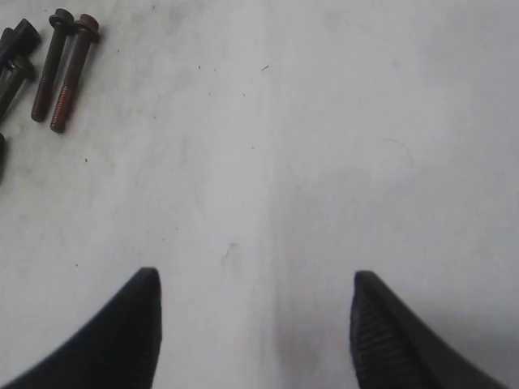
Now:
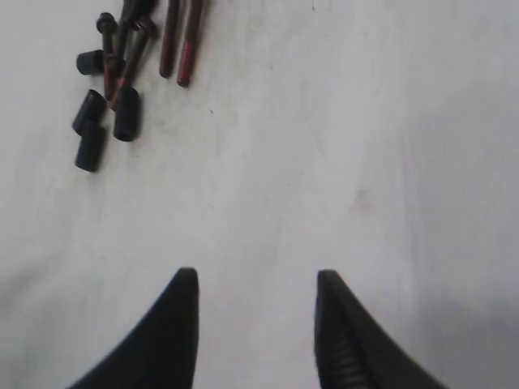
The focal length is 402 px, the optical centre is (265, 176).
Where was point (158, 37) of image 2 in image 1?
[35, 80]
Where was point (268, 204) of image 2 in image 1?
[139, 261]
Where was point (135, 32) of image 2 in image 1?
[8, 72]
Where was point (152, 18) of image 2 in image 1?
[30, 59]
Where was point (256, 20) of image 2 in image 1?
[143, 73]
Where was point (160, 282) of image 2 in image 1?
[6, 355]
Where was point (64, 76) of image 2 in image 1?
out of view
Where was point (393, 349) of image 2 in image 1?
on the gripper
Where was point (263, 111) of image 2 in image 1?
[143, 162]
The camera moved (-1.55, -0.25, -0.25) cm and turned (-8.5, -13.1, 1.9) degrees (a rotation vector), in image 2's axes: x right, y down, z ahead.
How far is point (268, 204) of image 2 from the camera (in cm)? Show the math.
Same point in image 1: (139, 261)
Lens distortion: small
Corrected for the turn = (139, 261) rotated by (8.5, 13.1, -1.9) degrees = (238, 200)
Shift in x = 238 - 268 = -30 px
Pixels from centre = 238 - 265 = -27 px
Depth = (focal length * move right - pixels from centre * move ahead) / shift = (402 * (-1.55) - (-27) * (-0.25)) / (-30) = (-623.1 - 6.75) / (-30) = -629.85 / (-30) = 21.0 cm
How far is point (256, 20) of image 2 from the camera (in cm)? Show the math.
Same point in image 1: (143, 73)
Lens distortion: small
Corrected for the turn = (143, 73) rotated by (8.5, 13.1, -1.9) degrees = (231, 15)
Shift in x = 231 - 256 = -25 px
Pixels from centre = 231 - 265 = -34 px
Depth = (focal length * move right - pixels from centre * move ahead) / shift = (402 * (-1.55) - (-34) * (-0.25)) / (-25) = (-623.1 - 8.5) / (-25) = -631.6 / (-25) = 25.3 cm
